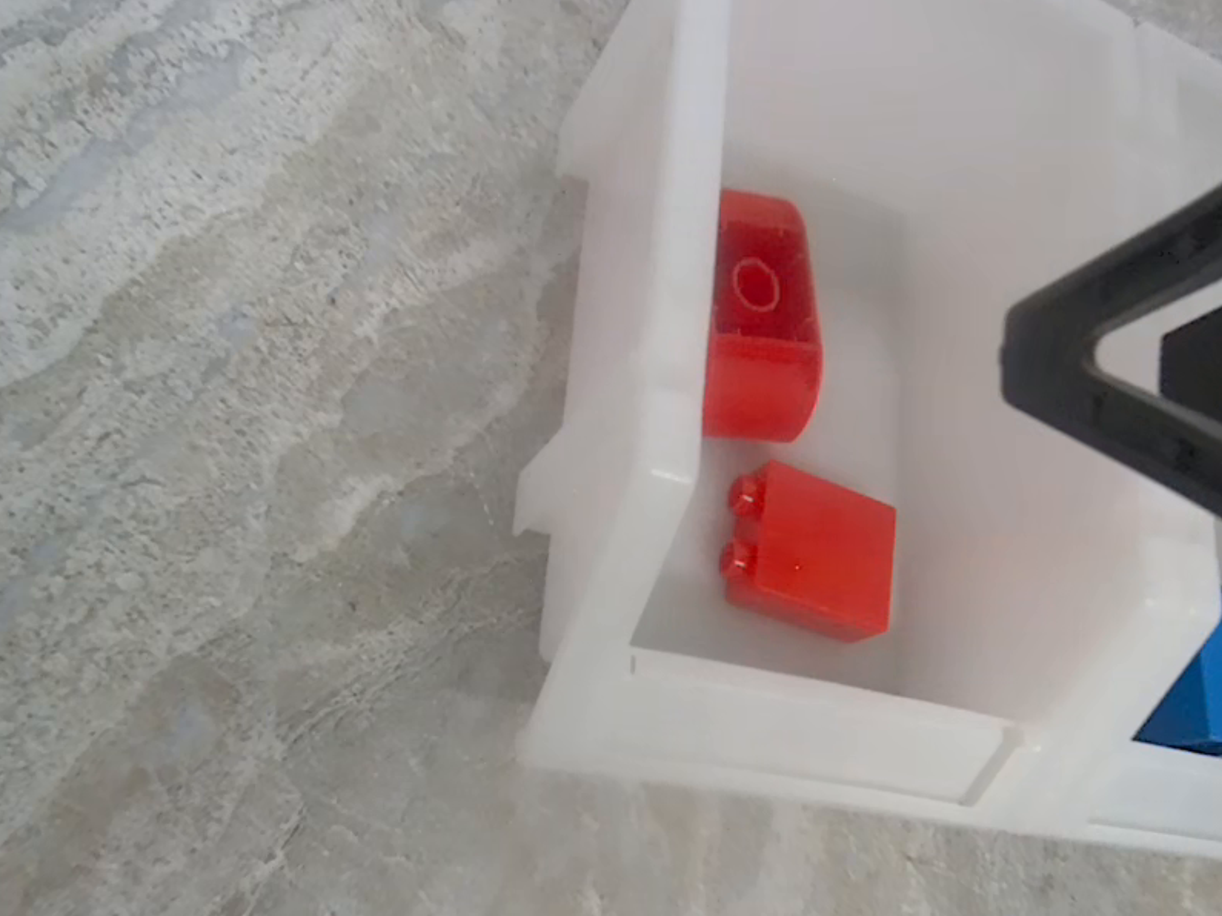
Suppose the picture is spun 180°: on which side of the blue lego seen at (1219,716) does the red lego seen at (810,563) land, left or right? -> right
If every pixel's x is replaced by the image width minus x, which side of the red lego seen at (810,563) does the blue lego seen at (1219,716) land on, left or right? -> left
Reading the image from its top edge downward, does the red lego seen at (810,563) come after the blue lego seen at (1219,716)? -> no
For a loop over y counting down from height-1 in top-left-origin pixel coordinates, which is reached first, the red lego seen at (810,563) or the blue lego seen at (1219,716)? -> the blue lego
